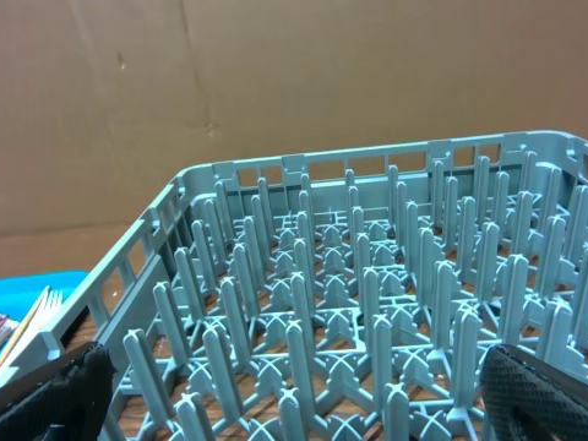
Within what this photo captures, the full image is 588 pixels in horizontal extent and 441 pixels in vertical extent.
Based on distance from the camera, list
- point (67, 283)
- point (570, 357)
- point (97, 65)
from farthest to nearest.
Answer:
1. point (97, 65)
2. point (67, 283)
3. point (570, 357)

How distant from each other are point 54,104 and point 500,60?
2.072 feet

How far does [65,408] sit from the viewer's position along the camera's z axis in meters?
0.077

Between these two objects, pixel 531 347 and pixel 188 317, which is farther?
pixel 188 317

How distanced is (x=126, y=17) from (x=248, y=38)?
16.2 centimetres

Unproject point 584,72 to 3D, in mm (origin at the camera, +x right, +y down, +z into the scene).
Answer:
(398, -202, 534)

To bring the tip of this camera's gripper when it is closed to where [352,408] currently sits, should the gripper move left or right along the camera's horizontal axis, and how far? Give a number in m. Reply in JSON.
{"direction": "right", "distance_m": 0.042}

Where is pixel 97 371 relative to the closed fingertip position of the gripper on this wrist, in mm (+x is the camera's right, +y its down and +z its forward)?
(-44, -1, -6)

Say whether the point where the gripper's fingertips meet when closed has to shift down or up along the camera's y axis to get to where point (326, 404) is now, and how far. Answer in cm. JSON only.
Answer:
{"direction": "down", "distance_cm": 9.9}

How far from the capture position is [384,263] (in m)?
0.439

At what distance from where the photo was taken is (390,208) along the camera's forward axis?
19.64 inches

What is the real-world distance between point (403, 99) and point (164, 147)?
35.8cm

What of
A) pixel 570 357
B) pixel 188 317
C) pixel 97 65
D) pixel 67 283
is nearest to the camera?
pixel 570 357

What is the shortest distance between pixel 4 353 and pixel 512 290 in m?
0.456

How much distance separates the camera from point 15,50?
545 mm

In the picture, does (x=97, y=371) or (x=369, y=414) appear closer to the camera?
(x=97, y=371)

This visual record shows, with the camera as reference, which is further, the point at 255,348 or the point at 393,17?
the point at 393,17

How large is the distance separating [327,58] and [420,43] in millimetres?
125

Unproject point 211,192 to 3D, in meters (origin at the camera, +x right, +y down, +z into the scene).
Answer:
(-0.108, -0.036, 0.523)

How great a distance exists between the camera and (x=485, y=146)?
1.556ft

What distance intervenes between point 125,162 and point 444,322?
516 millimetres

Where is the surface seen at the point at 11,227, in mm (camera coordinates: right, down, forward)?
(-474, 11, 665)

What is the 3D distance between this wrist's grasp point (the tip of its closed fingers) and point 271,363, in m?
0.226

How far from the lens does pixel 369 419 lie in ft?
0.894

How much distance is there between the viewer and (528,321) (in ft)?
1.046

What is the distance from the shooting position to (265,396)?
0.302 metres

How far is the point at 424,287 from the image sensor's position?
0.354 metres
